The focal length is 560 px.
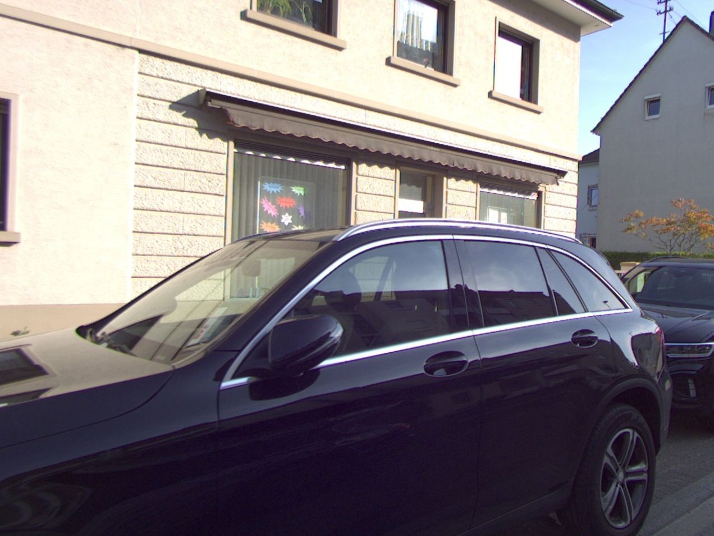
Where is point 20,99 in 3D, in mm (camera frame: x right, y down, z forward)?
(-3713, -1802, 6438)

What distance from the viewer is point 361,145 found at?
878 centimetres

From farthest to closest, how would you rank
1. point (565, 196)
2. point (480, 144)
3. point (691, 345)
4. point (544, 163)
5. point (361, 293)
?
point (565, 196) → point (544, 163) → point (480, 144) → point (691, 345) → point (361, 293)

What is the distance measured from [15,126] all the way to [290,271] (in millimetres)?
5737

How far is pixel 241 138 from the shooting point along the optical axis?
802 cm

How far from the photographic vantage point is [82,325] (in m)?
2.82

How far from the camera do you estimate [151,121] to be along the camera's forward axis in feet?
23.8

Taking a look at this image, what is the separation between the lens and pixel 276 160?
8.97 metres

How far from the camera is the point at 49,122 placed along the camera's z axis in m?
6.61

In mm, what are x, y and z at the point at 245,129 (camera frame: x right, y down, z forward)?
(-1569, -1878, 7987)

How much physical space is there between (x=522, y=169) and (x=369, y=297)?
884cm

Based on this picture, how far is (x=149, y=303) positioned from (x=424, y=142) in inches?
292

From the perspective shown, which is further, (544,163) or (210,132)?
(544,163)

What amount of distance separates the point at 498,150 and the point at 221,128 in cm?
576

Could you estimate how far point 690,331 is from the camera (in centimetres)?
473

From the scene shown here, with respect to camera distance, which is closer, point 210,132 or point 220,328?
point 220,328

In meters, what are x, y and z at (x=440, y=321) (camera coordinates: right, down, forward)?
(0.59, 0.36, 3.86)

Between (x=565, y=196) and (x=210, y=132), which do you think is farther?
(x=565, y=196)

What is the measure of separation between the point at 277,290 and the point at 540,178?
1053cm

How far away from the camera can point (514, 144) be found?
11.3m

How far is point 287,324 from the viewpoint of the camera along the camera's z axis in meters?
3.42

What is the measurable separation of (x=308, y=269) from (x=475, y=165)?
8.79m

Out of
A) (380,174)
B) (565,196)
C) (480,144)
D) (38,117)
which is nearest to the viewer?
(38,117)
